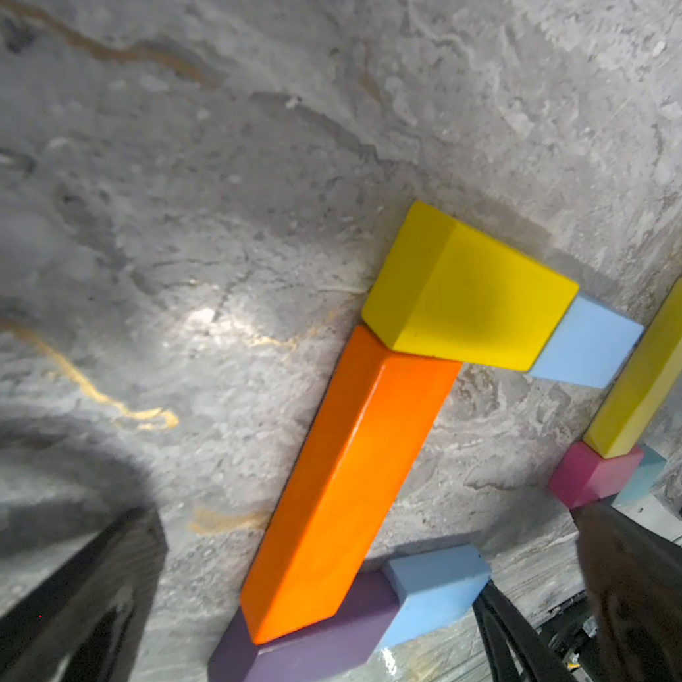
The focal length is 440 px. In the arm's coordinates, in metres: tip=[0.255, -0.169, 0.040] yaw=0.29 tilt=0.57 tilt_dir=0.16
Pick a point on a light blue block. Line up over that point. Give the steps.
Light blue block: pixel (592, 342)
Where the gripper would land: (328, 467)
Error right in the image ≈ 0.097 m
Error up in the image ≈ -0.001 m
Image right, in the arm's axes = (cos(yaw), sin(yaw)) = (cos(0.29), sin(0.29)) = (0.958, 0.286)
Image up, in the arm's axes = (-sin(yaw), cos(yaw)) = (-0.286, 0.958)
Move = error right * image right + error up * image up = 0.097 * (0.958, 0.286) + (-0.001) * (-0.286, 0.958) = (0.093, 0.027) m
New position = tip + move = (0.255, -0.169) + (0.093, 0.027) = (0.348, -0.142) m
Distance to move = sqrt(0.093^2 + 0.027^2) = 0.097 m
Lined up before the move (within 0.02 m)? 0.097 >= 0.02, so no
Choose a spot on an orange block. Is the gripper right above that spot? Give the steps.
Orange block: pixel (390, 389)
Where the gripper would land: (328, 467)
Error right in the image ≈ 0.017 m
Error up in the image ≈ 0.018 m
Image right, in the arm's axes = (cos(yaw), sin(yaw)) = (cos(0.29), sin(0.29)) = (0.958, 0.286)
Image up, in the arm's axes = (-sin(yaw), cos(yaw)) = (-0.286, 0.958)
Move = error right * image right + error up * image up = 0.017 * (0.958, 0.286) + 0.018 * (-0.286, 0.958) = (0.011, 0.022) m
New position = tip + move = (0.255, -0.169) + (0.011, 0.022) = (0.266, -0.147) m
Distance to move = sqrt(0.011^2 + 0.022^2) = 0.025 m
Lined up (within 0.02 m)? 0.025 >= 0.02, so no
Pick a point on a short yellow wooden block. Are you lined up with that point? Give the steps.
Short yellow wooden block: pixel (465, 301)
Where the gripper would land: (328, 467)
Error right in the image ≈ 0.036 m
Error up in the image ≈ 0.035 m
Image right, in the arm's axes = (cos(yaw), sin(yaw)) = (cos(0.29), sin(0.29)) = (0.958, 0.286)
Image up, in the arm's axes = (-sin(yaw), cos(yaw)) = (-0.286, 0.958)
Move = error right * image right + error up * image up = 0.036 * (0.958, 0.286) + 0.035 * (-0.286, 0.958) = (0.024, 0.044) m
New position = tip + move = (0.255, -0.169) + (0.024, 0.044) = (0.279, -0.125) m
Distance to move = sqrt(0.024^2 + 0.044^2) = 0.050 m
Lined up (within 0.02 m)? 0.050 >= 0.02, so no
